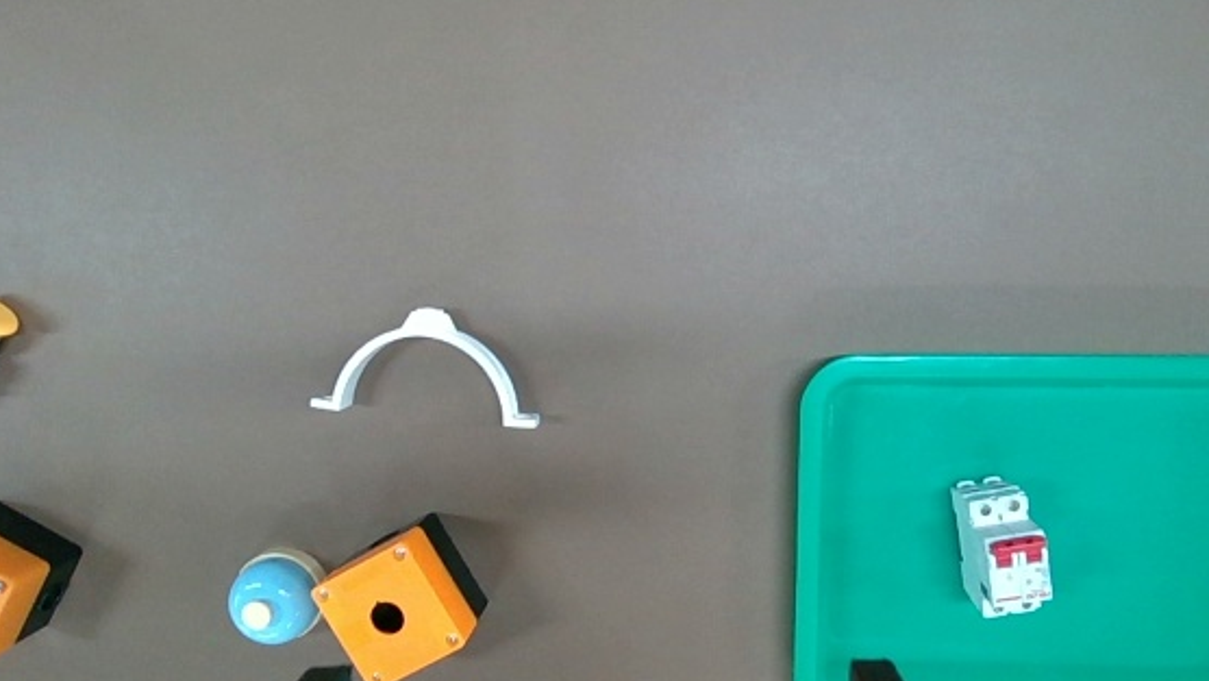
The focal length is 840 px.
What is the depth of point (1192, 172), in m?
0.521
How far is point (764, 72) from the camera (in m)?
0.527
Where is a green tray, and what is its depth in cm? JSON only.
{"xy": [1177, 475], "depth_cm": 54.8}
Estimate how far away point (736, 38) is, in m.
0.525
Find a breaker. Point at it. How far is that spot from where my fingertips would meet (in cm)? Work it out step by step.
Where the fingertips would meet: pixel (602, 677), depth ≈ 16.4 cm
Breaker: pixel (1003, 542), depth ≈ 49.1 cm
Ahead = object depth − fingertip depth = 49.1 − 16.4 = 32.7 cm
Right of the fingertips ≈ 21.3 cm
Down from the fingertips ≈ 4.1 cm
Distance = √(ahead² + right² + down²) = √(32.7² + 21.3² + 4.1²) = 39.2 cm
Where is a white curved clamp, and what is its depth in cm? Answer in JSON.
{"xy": [427, 323], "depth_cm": 55.1}
